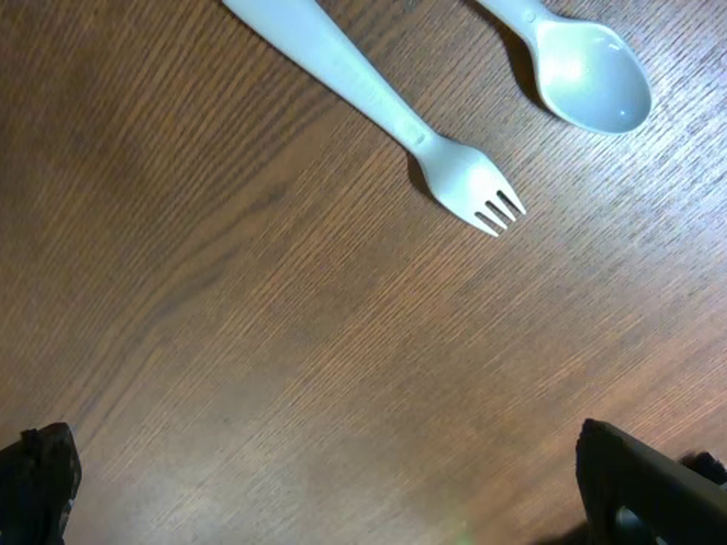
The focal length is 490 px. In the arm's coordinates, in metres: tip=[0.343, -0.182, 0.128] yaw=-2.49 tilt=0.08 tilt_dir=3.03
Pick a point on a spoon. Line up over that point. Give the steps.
Spoon: pixel (589, 74)
Spot straight below the gripper: (299, 206)
Error right in the image ≈ 0.111 m
Error up in the image ≈ 0.055 m
Image right, in the arm's axes = (cos(yaw), sin(yaw)) = (cos(-2.49), sin(-2.49)) = (-0.795, -0.606)
Image up, in the arm's axes = (-sin(yaw), cos(yaw)) = (0.606, -0.795)
Move = error right × image right + error up × image up = 0.111 × (-0.795, -0.606) + 0.055 × (0.606, -0.795) = (-0.055, -0.111) m
Goal = tip + move = (0.343, -0.182) + (-0.055, -0.111) = (0.288, -0.293) m
Length of the move = √((-0.055)² + (-0.111)²) = 0.124 m
Lined up already (within 0.02 m)? 0.124 ≥ 0.02, so no
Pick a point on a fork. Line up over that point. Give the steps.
Fork: pixel (468, 186)
Spot straight below the gripper: (299, 206)
Error right in the image ≈ 0.069 m
Error up in the image ≈ 0.011 m
Image right, in the arm's axes = (cos(yaw), sin(yaw)) = (cos(-2.49), sin(-2.49)) = (-0.795, -0.606)
Image up, in the arm's axes = (-sin(yaw), cos(yaw)) = (0.606, -0.795)
Move = error right × image right + error up × image up = 0.069 × (-0.795, -0.606) + 0.011 × (0.606, -0.795) = (-0.048, -0.051) m
Goal = tip + move = (0.343, -0.182) + (-0.048, -0.051) = (0.295, -0.233) m
Length of the move = √((-0.048)² + (-0.051)²) = 0.070 m
Lined up already (within 0.02 m)? 0.070 ≥ 0.02, so no
